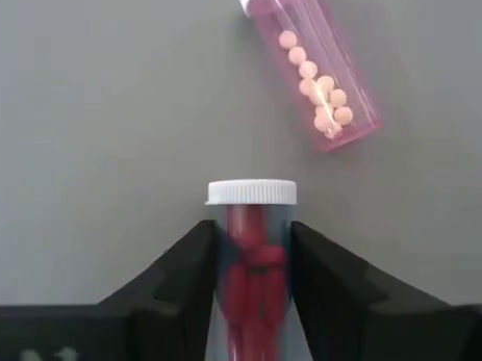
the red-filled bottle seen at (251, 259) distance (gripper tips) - 1.9 centimetres.
